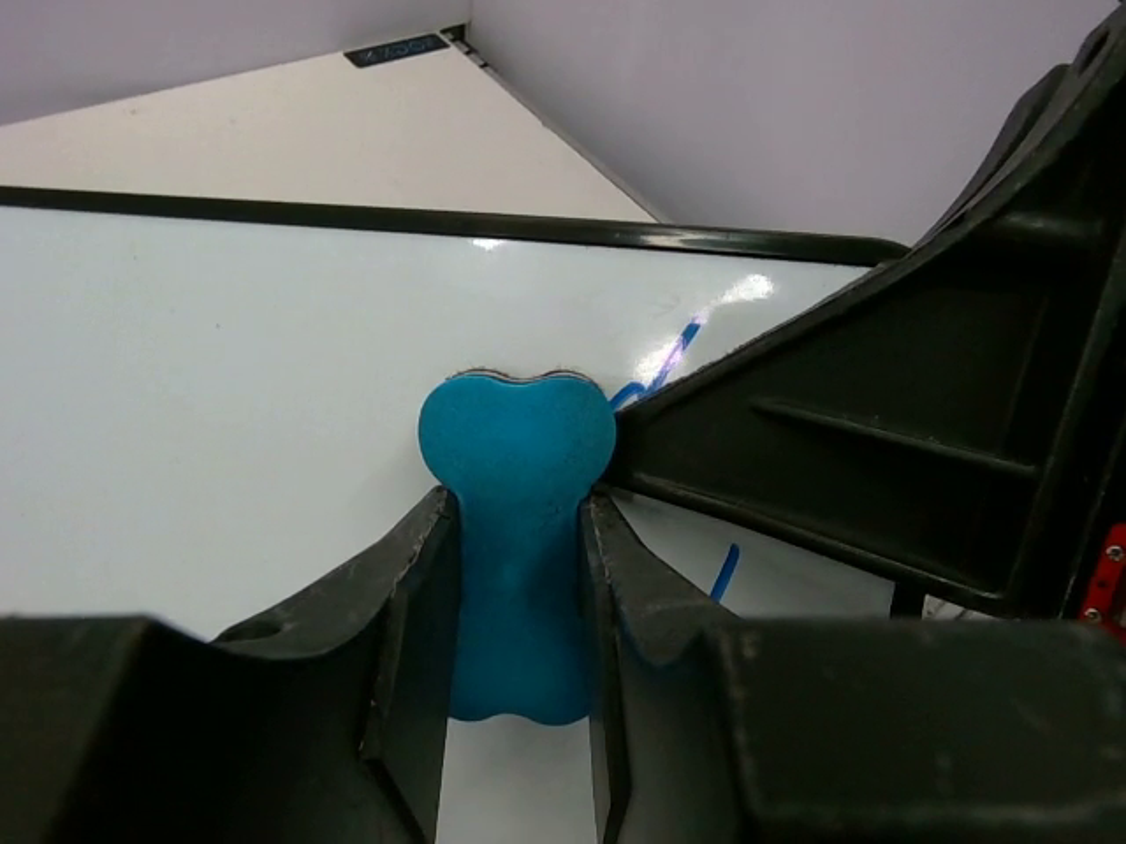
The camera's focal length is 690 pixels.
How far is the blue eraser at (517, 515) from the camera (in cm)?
13.5
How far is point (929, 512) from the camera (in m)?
0.125
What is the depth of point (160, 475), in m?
0.178
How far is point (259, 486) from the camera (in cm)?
17.3
